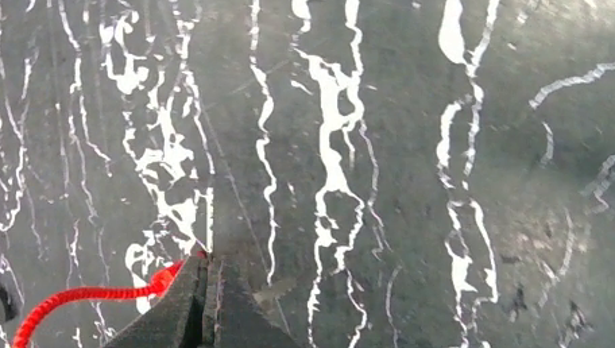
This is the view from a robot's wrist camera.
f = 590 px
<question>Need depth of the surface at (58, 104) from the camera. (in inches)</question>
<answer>Close to 14.2 in.</answer>
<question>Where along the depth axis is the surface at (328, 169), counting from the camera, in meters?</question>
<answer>The depth is 0.279 m.</answer>
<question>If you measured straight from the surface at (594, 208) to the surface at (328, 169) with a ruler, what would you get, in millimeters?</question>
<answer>roughly 110 mm</answer>
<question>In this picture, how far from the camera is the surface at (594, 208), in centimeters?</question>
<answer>That's 23.0 cm.</answer>
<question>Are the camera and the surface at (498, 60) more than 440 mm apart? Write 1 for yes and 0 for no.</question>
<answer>0</answer>
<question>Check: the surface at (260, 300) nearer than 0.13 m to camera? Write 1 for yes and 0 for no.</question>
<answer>0</answer>
